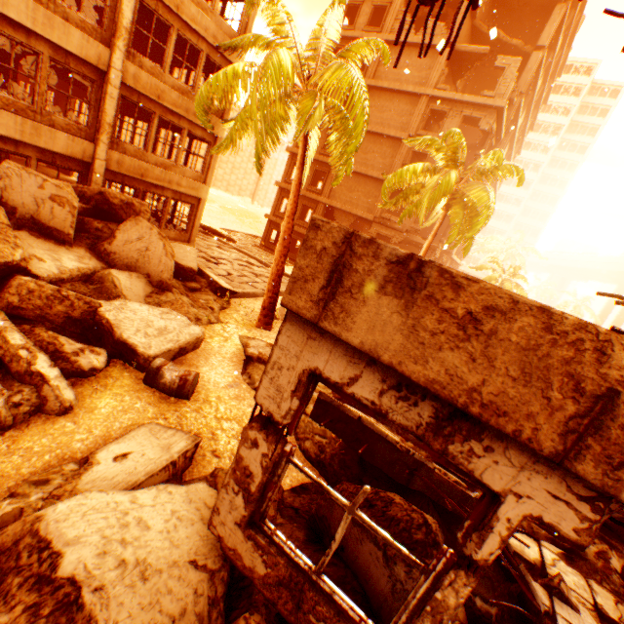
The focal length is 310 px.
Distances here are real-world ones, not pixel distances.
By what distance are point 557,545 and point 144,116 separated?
23319 mm

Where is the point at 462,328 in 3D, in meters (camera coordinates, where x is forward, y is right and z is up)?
(1.70, 0.82, -0.09)

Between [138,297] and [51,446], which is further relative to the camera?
[138,297]

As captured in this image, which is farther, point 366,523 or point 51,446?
point 51,446

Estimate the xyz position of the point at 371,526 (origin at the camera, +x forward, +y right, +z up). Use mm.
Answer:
(2250, 432, -1543)

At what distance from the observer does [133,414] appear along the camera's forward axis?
508 centimetres

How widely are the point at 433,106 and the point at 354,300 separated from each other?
87.1 feet

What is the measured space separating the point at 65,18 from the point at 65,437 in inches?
481

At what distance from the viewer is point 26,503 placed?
10.7ft

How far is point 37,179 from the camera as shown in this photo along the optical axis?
22.2ft

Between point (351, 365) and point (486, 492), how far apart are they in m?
1.08

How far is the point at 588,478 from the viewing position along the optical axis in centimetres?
148

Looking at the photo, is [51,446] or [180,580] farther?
[51,446]

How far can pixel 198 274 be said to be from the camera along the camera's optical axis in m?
11.8

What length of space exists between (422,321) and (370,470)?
463 cm

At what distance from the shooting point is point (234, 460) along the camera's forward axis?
9.20 feet

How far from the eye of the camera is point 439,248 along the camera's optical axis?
86.9 feet

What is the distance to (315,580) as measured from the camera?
8.16ft

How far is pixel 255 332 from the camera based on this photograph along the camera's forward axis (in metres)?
9.88

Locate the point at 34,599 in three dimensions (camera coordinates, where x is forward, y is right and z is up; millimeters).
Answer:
(2305, -2049, -2121)

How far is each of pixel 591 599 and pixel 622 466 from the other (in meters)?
4.36

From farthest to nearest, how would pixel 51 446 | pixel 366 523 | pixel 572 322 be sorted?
pixel 51 446 > pixel 366 523 > pixel 572 322

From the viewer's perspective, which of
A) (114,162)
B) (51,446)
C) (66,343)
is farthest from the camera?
(114,162)
